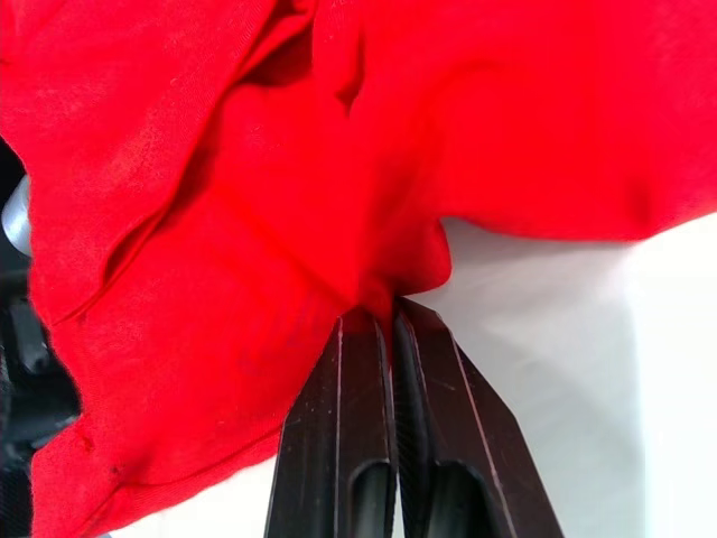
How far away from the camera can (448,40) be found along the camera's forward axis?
0.258 ft

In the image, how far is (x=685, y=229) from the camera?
0.283 ft

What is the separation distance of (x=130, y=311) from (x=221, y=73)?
65mm

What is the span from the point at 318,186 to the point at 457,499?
0.07 metres

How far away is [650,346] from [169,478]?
12.3cm

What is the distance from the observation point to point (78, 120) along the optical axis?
121 millimetres

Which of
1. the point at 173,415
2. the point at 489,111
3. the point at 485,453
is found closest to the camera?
the point at 485,453

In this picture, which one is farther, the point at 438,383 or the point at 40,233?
the point at 40,233

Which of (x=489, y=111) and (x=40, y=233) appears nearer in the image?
(x=489, y=111)

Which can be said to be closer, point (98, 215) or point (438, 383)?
point (438, 383)

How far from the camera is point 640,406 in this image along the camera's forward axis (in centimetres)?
8.6

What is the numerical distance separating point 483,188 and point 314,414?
52 millimetres

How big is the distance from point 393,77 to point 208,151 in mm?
53

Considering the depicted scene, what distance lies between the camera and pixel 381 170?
85 millimetres

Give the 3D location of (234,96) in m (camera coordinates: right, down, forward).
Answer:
(-0.030, -0.042, 0.105)

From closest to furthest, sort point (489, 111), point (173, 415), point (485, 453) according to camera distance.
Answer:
point (485, 453), point (489, 111), point (173, 415)

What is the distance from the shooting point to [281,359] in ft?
0.35

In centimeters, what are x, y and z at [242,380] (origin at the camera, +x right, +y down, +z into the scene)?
(-2.9, 2.8, 10.9)

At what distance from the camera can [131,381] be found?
11.4cm

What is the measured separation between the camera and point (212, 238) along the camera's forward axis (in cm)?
11.1

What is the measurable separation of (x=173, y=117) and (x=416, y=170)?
0.07 meters

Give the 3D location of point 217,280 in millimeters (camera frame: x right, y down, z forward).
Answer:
(-35, 3, 109)

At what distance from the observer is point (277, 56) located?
104mm
